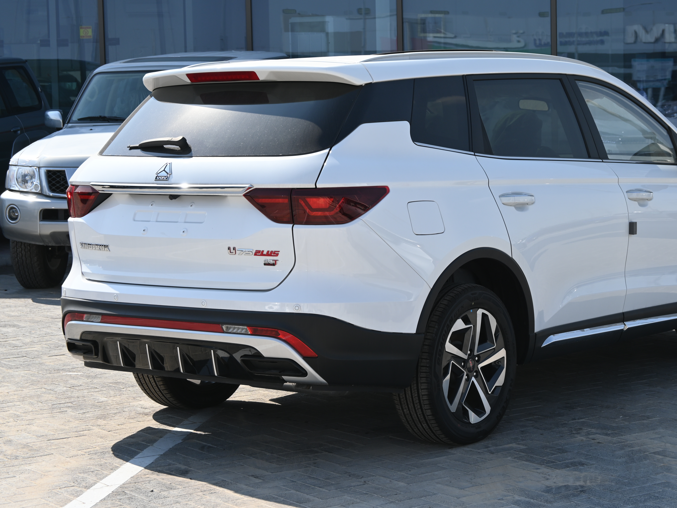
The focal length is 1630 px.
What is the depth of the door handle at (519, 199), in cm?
732.2
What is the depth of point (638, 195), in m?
8.128
